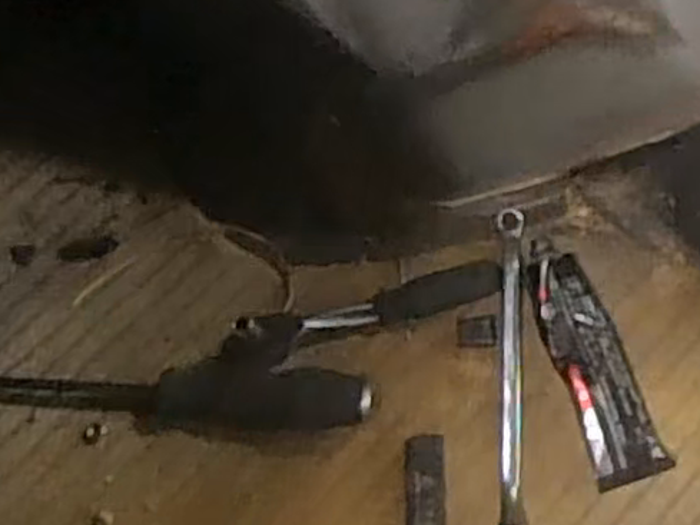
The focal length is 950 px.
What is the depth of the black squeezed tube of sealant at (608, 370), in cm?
53.0
